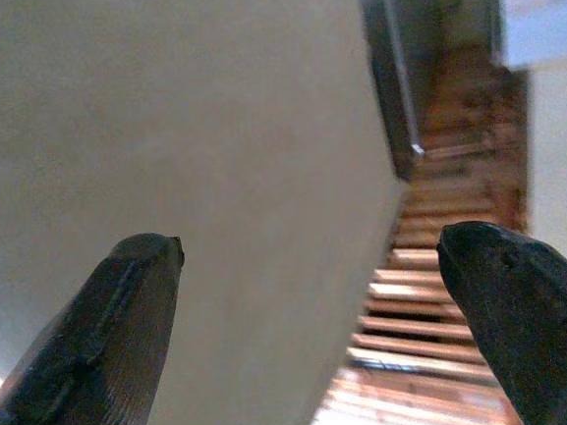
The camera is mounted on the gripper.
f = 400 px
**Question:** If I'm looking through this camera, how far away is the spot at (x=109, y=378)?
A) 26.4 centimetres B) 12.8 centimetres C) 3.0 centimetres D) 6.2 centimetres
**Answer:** D)

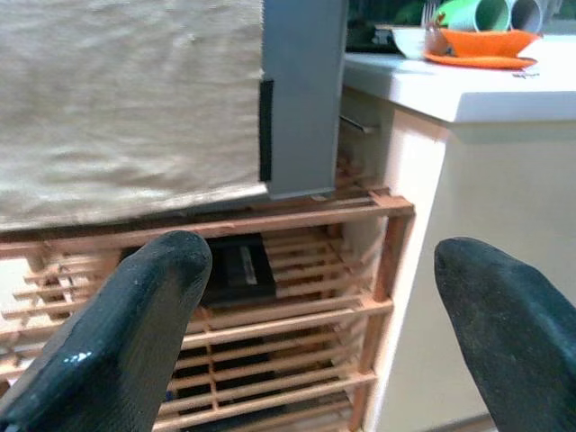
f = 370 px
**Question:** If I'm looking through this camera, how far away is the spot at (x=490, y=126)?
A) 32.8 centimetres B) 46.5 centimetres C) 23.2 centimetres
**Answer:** B)

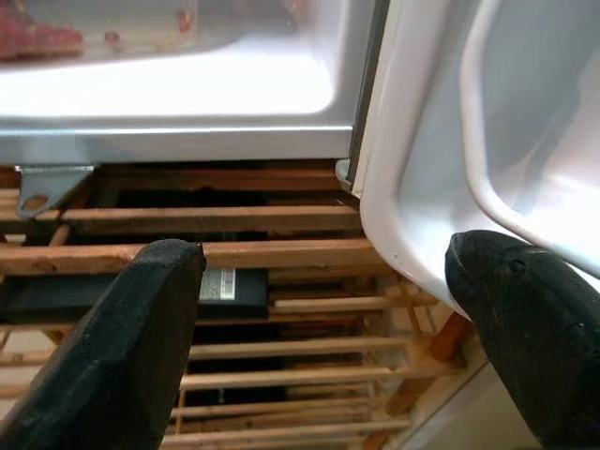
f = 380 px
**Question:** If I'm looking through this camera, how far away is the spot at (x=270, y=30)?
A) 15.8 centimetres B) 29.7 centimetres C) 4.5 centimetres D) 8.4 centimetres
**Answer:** B)

